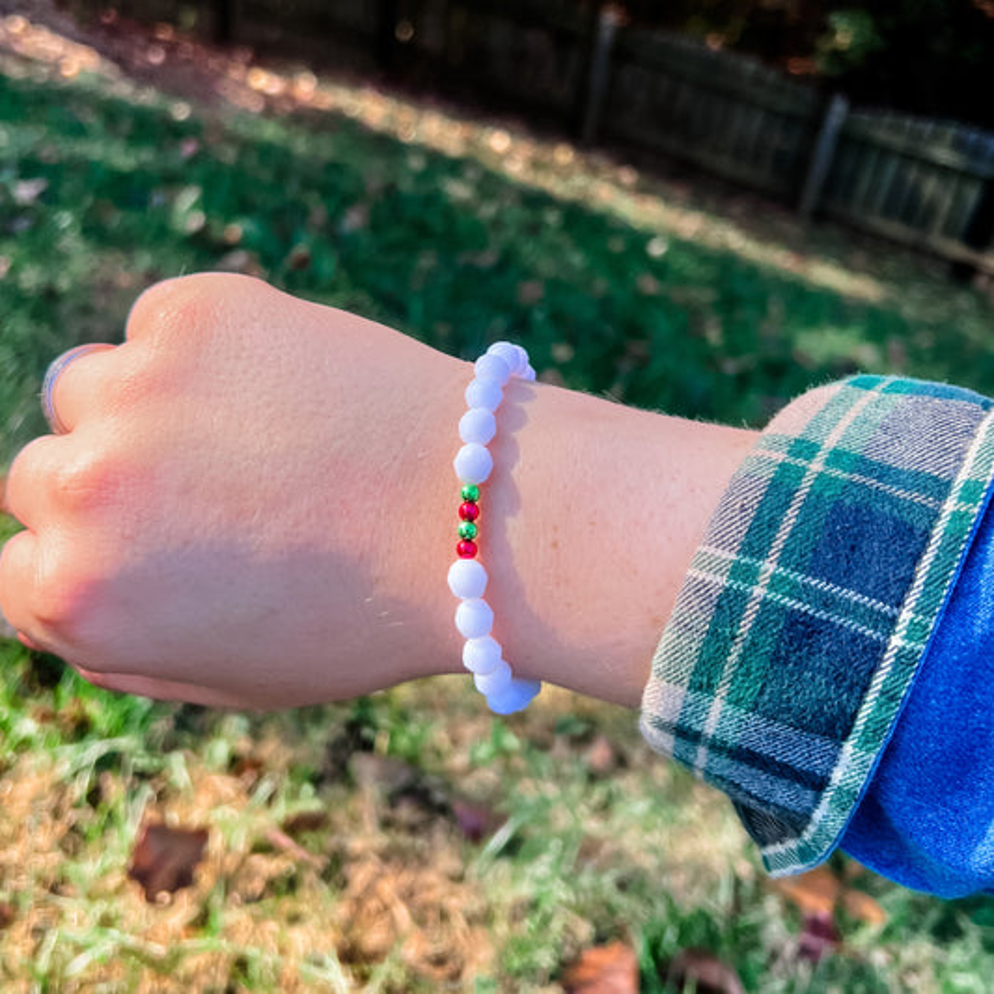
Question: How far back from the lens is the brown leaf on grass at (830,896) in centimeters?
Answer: Depth: 116 cm.

